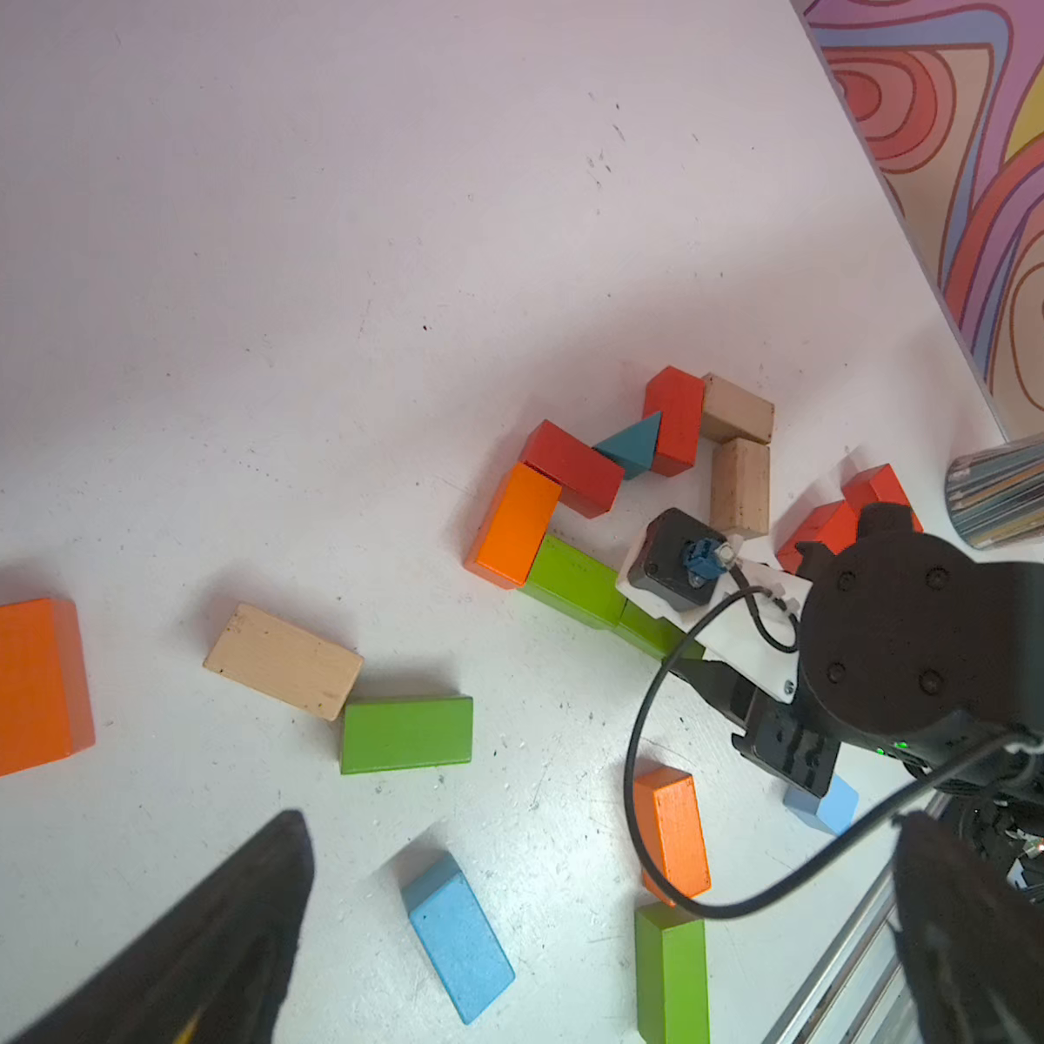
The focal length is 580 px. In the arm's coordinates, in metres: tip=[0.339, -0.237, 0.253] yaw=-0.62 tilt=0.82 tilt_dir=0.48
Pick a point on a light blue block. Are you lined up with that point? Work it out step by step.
Light blue block: at (447, 919)
Going straight down, the gripper lands at: (402, 730)
Error right in the image ~ 0.026 m
Error up in the image ~ -0.080 m
Image right, in the arm's axes = (cos(yaw), sin(yaw)) = (cos(-0.62), sin(-0.62)) = (0.814, -0.581)
Image up, in the arm's axes = (-sin(yaw), cos(yaw)) = (0.581, 0.814)
Move = error right * image right + error up * image up = 0.026 * (0.814, -0.581) + (-0.080) * (0.581, 0.814) = (-0.025, -0.080) m
Target = tip + move = (0.339, -0.237) + (-0.025, -0.080) = (0.314, -0.317) m
Length of the move = sqrt((-0.025)**2 + (-0.080)**2) = 0.084 m
Lined up (within 0.02 m)? 0.084 >= 0.02, so no
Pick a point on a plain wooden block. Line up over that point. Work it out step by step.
Plain wooden block: at (268, 654)
Going straight down, the gripper lands at: (402, 730)
Error right in the image ~ -0.059 m
Error up in the image ~ 0.033 m
Image right, in the arm's axes = (cos(yaw), sin(yaw)) = (cos(-0.62), sin(-0.62)) = (0.814, -0.581)
Image up, in the arm's axes = (-sin(yaw), cos(yaw)) = (0.581, 0.814)
Move = error right * image right + error up * image up = -0.059 * (0.814, -0.581) + 0.033 * (0.581, 0.814) = (-0.029, 0.061) m
Target = tip + move = (0.339, -0.237) + (-0.029, 0.061) = (0.310, -0.176) m
Length of the move = sqrt((-0.029)**2 + 0.061**2) = 0.068 m
Already lined up (within 0.02 m)? 0.068 >= 0.02, so no
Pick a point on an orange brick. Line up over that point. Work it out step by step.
Orange brick: at (24, 690)
Going straight down, the gripper lands at: (402, 730)
Error right in the image ~ -0.140 m
Error up in the image ~ 0.020 m
Image right, in the arm's axes = (cos(yaw), sin(yaw)) = (cos(-0.62), sin(-0.62)) = (0.814, -0.581)
Image up, in the arm's axes = (-sin(yaw), cos(yaw)) = (0.581, 0.814)
Move = error right * image right + error up * image up = -0.140 * (0.814, -0.581) + 0.020 * (0.581, 0.814) = (-0.102, 0.098) m
Target = tip + move = (0.339, -0.237) + (-0.102, 0.098) = (0.237, -0.139) m
Length of the move = sqrt((-0.102)**2 + 0.098**2) = 0.141 m
Already lined up (within 0.02 m)? 0.141 >= 0.02, so no
